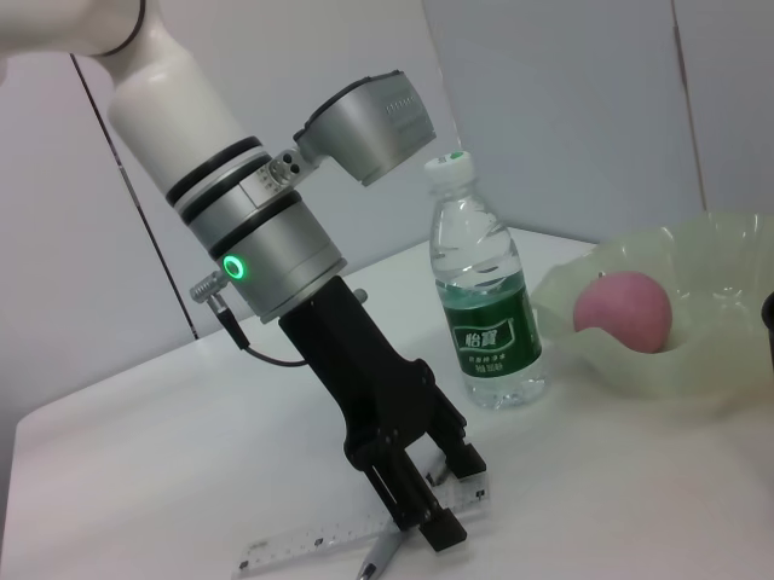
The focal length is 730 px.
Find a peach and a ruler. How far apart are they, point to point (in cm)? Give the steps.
Peach: at (623, 312), depth ≈ 50.0 cm
Ruler: at (345, 540), depth ≈ 42.9 cm
Gap in the image plane ≈ 22.6 cm
Depth gap = 50.0 - 42.9 = 7.1 cm
Straight-line distance = √(gap in the image plane² + depth gap²) = √(22.6² + 7.1²) = 23.7 cm
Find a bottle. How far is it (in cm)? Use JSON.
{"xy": [484, 308], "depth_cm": 48.7}
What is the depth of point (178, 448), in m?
0.61
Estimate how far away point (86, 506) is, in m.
0.57
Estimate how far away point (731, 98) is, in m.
0.55
